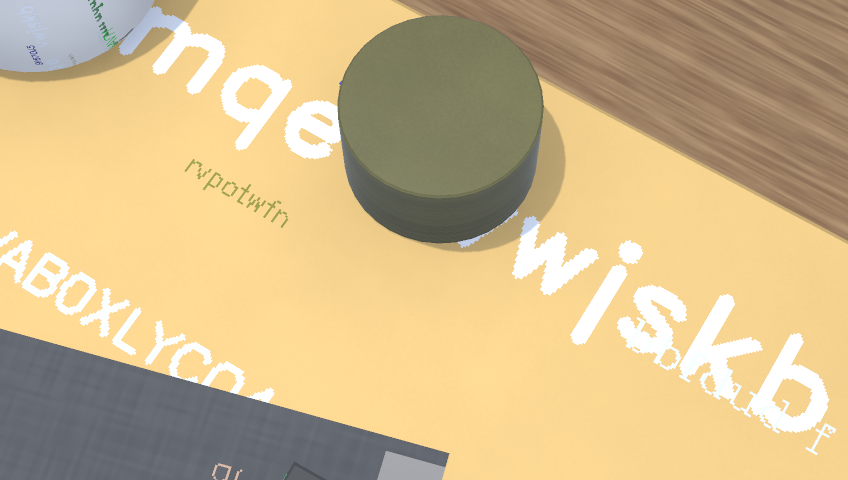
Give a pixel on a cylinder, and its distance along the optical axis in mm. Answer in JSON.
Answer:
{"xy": [440, 128], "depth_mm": 409}

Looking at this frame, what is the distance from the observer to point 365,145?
1.337 ft

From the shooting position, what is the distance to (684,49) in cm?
134.4

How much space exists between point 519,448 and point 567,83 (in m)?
0.950

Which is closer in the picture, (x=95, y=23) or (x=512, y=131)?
(x=512, y=131)

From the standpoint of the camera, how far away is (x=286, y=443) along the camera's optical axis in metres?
0.409

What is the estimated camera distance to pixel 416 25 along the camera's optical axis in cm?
42.2

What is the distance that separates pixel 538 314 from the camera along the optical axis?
1.388 feet

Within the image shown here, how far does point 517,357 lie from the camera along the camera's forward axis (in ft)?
1.372

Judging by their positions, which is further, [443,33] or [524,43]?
[524,43]

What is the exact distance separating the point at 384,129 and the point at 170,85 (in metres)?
0.082

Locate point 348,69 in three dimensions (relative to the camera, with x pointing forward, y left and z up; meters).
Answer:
(0.417, 0.021, 0.048)

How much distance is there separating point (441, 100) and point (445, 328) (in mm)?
65

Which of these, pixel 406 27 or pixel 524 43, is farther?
pixel 524 43

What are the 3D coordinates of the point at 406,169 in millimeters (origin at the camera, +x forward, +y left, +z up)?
(405, 5, 19)

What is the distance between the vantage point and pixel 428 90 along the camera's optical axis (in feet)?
1.358

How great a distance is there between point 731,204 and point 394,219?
10.0 centimetres

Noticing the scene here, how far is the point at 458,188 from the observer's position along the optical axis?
15.84 inches
